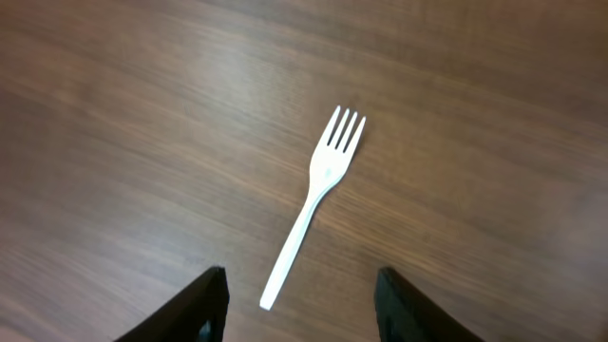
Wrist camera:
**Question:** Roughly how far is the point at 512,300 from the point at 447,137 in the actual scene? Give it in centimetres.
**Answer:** Just about 13 cm.

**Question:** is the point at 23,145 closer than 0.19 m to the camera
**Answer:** nope

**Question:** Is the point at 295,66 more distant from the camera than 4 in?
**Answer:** yep

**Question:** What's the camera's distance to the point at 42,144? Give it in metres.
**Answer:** 0.26 m or so.

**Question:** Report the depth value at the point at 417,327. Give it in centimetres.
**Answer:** Approximately 6 cm.

